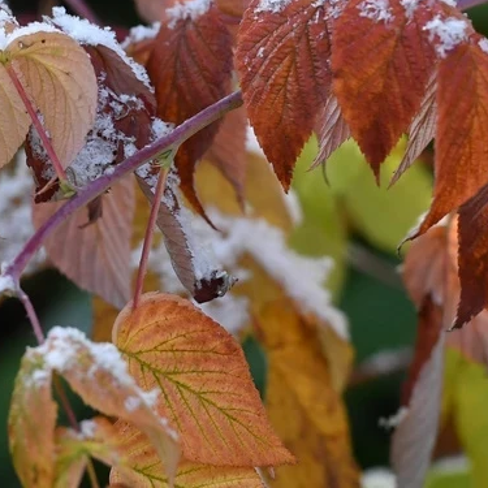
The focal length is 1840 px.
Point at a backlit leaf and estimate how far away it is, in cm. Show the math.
Pixel: (198, 381)
Edge pixels: (138, 305), (262, 463)
Size in pixels = sqrt((262 - 138)^2 + (463 - 305)^2) = 201 px
Actual size: about 4.5 cm
Depth = focal length * actual size / size in pixels = 1840 * 4.5 / 201 = 41.2 cm
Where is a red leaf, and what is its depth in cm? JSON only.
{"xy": [294, 52], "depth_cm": 40.0}
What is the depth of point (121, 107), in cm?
43.1
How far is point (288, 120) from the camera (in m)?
0.40
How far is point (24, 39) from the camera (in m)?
0.40
